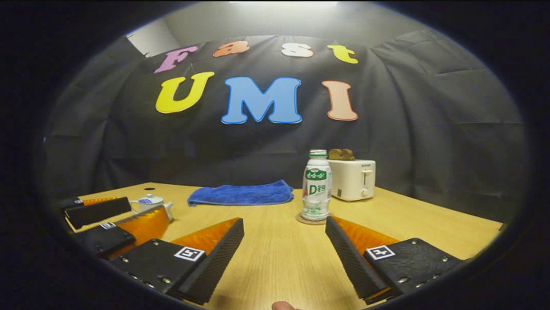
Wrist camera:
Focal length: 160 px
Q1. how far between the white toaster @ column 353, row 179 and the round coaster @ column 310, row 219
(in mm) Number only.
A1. 230

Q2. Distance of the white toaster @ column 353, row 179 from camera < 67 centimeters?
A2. Yes.

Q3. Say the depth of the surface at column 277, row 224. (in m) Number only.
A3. 0.316

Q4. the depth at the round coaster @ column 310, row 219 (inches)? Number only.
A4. 12.7

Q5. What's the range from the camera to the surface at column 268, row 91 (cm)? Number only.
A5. 64.9

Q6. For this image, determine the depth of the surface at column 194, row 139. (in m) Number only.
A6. 0.654

